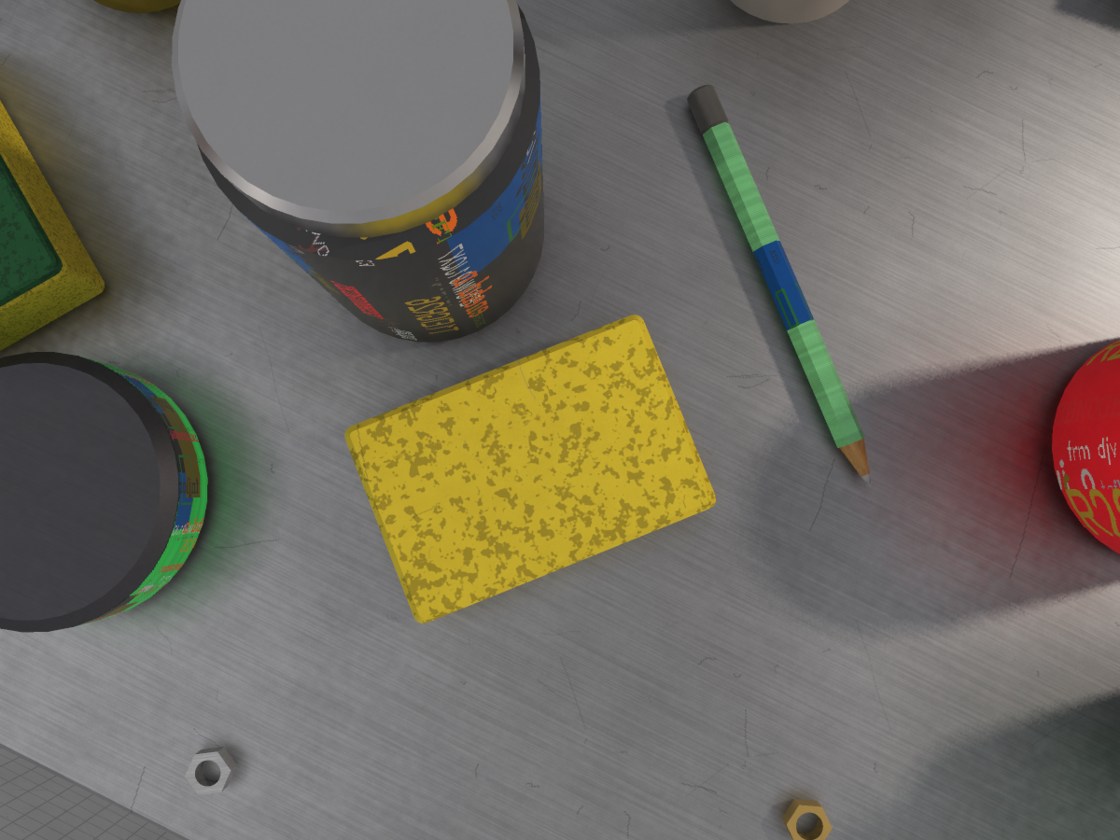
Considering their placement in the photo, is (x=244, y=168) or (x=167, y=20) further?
(x=167, y=20)

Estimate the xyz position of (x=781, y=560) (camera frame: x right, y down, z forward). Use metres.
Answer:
(0.074, 0.047, 0.340)

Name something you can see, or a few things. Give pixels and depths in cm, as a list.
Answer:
- sponge (529, 468): 31.1 cm
- pencil (779, 276): 33.8 cm

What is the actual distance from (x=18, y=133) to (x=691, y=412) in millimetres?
247

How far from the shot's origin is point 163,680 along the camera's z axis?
0.34 metres

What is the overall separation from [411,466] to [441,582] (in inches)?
1.44

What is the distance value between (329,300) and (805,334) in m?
0.16

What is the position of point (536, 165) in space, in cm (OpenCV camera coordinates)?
(-0.6, -6.1, 24.7)

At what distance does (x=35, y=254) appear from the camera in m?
0.31

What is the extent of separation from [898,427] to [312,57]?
22.8 cm

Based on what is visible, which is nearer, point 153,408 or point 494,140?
point 494,140

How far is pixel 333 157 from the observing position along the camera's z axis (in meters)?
0.20

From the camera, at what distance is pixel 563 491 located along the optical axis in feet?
1.02

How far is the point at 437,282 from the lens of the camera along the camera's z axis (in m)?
0.25

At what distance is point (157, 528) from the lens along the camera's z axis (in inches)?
12.03

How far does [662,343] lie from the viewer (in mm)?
345

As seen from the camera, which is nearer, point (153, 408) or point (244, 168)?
point (244, 168)

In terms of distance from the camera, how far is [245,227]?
0.35m
